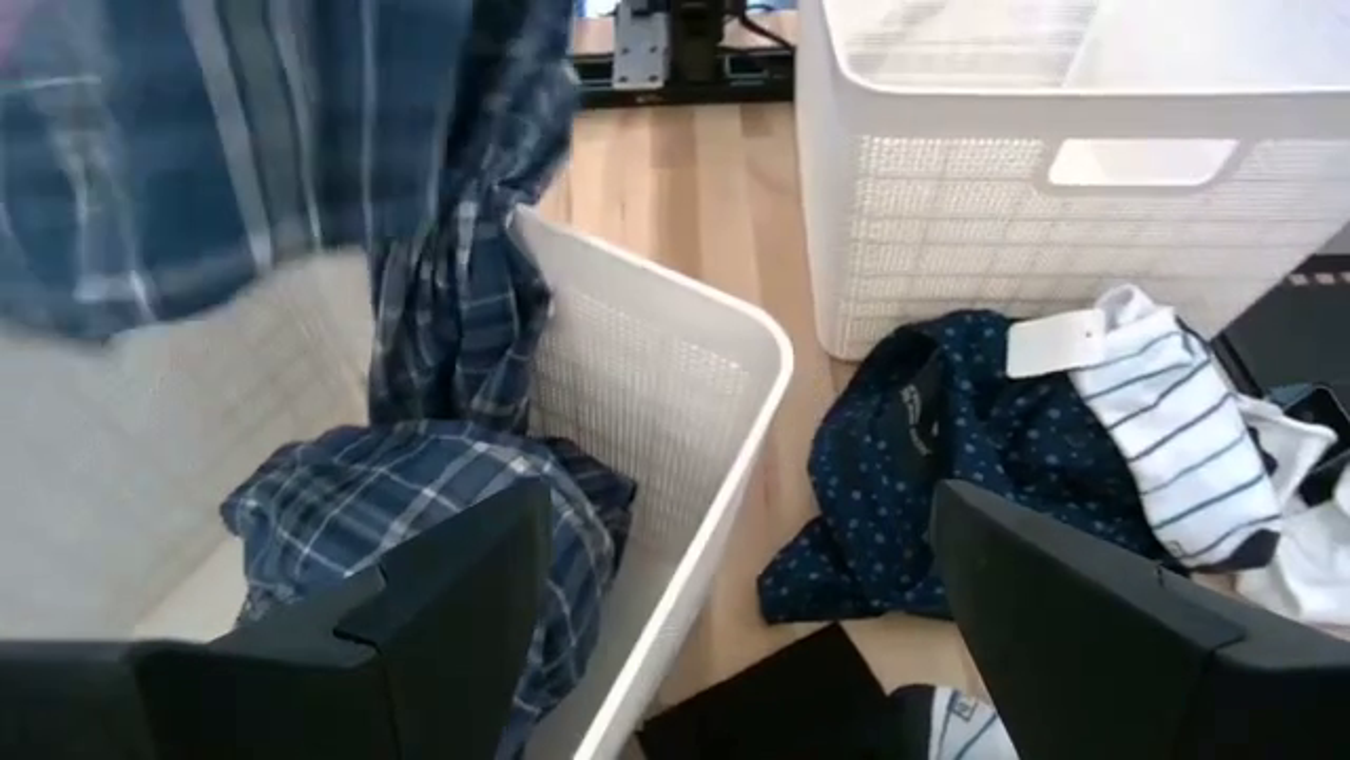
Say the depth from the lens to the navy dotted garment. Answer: 16.3in
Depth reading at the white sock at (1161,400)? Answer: 15.1in
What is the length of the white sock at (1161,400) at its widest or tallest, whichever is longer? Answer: 6.6in
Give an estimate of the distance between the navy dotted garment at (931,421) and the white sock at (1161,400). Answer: 4.9in
